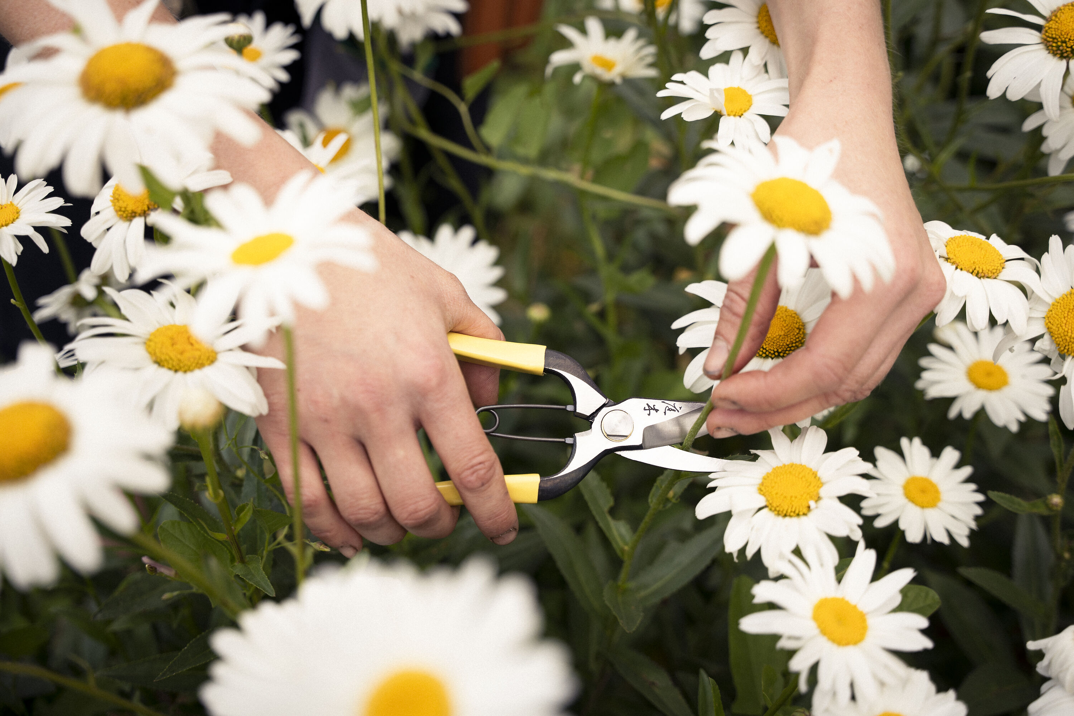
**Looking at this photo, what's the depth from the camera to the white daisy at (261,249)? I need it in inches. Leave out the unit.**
9.7

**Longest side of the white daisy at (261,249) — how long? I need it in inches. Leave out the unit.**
2.7

